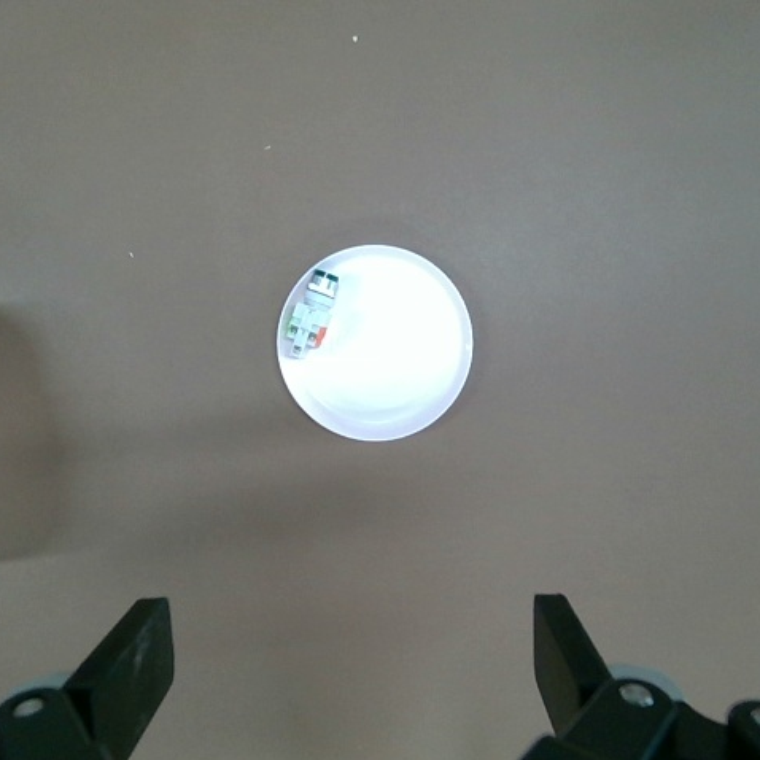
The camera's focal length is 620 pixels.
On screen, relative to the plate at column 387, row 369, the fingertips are lower.
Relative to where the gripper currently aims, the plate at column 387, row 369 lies 0.009 m right and 0.023 m up.
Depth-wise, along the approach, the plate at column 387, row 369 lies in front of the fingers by 0.437 m.
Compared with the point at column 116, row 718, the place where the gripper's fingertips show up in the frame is higher.
